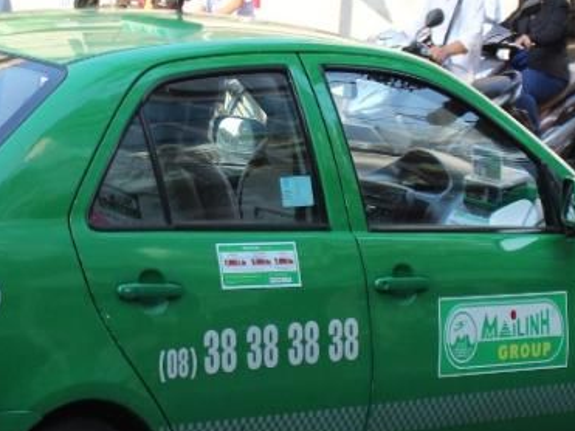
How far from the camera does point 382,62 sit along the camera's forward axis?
6097mm

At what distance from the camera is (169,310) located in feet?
17.4

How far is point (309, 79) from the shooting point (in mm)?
5890

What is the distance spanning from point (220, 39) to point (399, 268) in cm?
84

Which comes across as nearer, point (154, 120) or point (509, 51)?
point (154, 120)

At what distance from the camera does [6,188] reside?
5.11 m

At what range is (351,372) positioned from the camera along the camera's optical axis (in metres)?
5.75

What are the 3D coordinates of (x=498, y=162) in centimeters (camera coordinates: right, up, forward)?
(66, 17, 639)

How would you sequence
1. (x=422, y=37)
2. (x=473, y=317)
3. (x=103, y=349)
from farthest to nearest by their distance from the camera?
(x=422, y=37) → (x=473, y=317) → (x=103, y=349)

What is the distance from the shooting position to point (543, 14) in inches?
545

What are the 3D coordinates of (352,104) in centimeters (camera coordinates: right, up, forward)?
(19, 33, 599)

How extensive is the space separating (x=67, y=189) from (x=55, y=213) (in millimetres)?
77

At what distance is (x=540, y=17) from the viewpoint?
45.3 feet

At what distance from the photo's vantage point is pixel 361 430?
582 cm

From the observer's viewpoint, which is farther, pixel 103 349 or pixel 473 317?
pixel 473 317

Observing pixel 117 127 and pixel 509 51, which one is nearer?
pixel 117 127

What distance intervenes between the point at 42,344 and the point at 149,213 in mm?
554

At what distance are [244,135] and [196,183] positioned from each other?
0.81 ft

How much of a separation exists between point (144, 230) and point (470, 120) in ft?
4.56

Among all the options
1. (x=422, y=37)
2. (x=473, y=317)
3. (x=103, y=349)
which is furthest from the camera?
(x=422, y=37)

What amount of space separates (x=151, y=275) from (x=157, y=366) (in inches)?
9.5

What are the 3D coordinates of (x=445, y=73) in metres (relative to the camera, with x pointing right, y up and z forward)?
(0.49, 0.44, 6.29)

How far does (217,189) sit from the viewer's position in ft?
18.4
